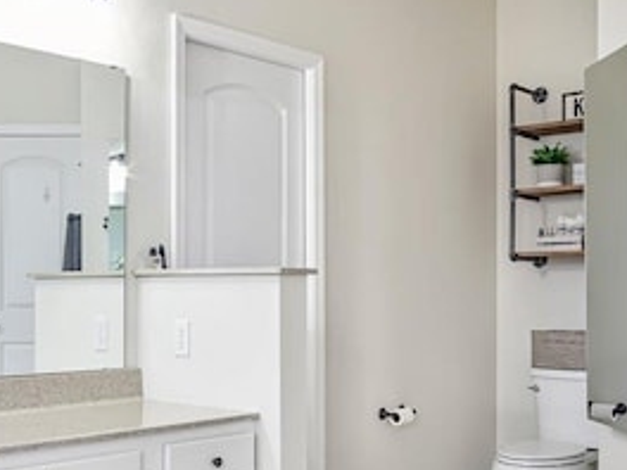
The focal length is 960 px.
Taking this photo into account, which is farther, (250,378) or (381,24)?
(381,24)

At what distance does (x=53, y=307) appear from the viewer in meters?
2.87

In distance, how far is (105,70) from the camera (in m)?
3.09

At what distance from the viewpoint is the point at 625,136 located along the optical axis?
313 centimetres

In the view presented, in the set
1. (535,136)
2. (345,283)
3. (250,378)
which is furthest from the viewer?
(535,136)

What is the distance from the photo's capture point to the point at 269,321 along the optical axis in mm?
2751

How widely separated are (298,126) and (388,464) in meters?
1.55

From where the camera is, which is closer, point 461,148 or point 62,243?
point 62,243

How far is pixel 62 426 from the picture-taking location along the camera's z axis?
2.47 metres

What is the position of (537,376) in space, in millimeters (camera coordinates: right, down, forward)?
(1034, 661, 4545)

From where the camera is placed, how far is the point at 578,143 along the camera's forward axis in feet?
15.7

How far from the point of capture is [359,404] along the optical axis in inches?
164

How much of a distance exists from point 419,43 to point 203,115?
4.66 ft

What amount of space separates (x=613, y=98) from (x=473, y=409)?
6.85 ft

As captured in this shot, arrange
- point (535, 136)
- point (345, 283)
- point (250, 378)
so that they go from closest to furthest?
point (250, 378)
point (345, 283)
point (535, 136)

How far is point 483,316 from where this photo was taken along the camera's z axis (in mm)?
4913

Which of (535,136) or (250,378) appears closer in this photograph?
(250,378)

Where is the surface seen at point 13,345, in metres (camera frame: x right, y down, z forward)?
(-0.88, 0.32, 2.75)

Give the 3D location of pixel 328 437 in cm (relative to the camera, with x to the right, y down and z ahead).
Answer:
(6, 84, 398)

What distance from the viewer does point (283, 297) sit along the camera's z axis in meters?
2.75

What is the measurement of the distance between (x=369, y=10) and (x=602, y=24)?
1.11 meters

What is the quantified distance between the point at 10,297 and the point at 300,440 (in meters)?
0.95

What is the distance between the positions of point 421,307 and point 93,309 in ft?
6.36
